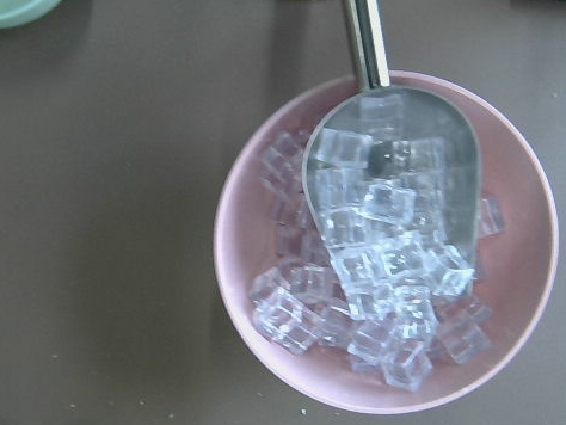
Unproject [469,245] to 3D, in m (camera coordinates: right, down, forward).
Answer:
(0.112, 0.020, 0.337)

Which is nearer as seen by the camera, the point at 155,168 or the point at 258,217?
the point at 258,217

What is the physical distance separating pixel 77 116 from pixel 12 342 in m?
0.176

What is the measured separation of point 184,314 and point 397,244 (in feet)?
0.561

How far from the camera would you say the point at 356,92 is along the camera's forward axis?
0.325m

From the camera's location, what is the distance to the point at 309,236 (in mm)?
377

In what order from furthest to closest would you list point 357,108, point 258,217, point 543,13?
point 543,13
point 258,217
point 357,108

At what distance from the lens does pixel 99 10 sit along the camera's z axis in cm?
41.5

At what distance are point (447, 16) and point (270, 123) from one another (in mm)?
201

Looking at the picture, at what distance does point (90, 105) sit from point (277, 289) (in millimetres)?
201

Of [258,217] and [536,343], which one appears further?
[536,343]

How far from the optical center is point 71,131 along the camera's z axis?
40.9 cm

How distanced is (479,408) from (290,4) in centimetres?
34.0

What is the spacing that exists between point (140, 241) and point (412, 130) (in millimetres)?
211

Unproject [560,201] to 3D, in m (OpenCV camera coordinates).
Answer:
(0.212, -0.008, 0.435)

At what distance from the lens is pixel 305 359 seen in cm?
35.9

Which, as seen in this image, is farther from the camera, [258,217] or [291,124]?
[258,217]

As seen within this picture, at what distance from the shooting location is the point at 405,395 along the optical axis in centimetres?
33.6

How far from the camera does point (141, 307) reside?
0.407 meters

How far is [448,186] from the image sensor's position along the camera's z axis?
0.337m

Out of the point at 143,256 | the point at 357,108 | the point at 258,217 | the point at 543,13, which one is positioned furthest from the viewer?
the point at 543,13

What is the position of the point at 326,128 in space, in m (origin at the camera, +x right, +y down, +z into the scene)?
(0.025, -0.049, 0.323)

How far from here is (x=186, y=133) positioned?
0.415 meters
